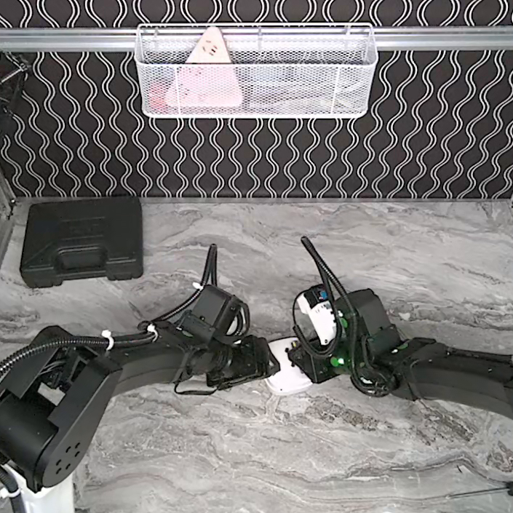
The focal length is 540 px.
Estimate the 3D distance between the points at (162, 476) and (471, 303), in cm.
66.1
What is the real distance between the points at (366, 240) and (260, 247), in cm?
23.2
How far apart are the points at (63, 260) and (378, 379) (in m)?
0.65
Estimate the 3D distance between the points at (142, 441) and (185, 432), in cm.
7.1
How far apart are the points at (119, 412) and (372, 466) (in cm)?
42.5
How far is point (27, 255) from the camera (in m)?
1.05
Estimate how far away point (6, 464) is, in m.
0.53
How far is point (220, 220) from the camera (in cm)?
120.4
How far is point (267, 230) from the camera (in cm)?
118.1
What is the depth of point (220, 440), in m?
0.89
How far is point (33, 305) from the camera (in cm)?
106.1
